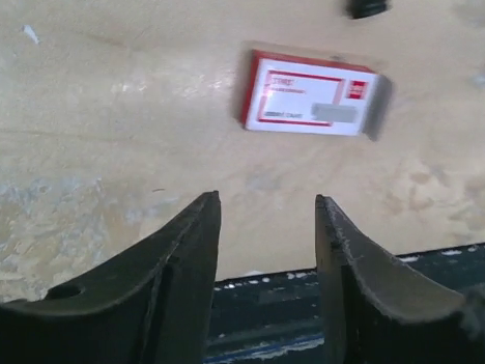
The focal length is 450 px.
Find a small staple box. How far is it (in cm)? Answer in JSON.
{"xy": [312, 95], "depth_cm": 22.7}
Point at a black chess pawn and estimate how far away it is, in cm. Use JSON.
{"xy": [367, 4], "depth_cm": 21.5}
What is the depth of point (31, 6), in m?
0.175
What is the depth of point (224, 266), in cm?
26.9
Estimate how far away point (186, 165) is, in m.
0.231
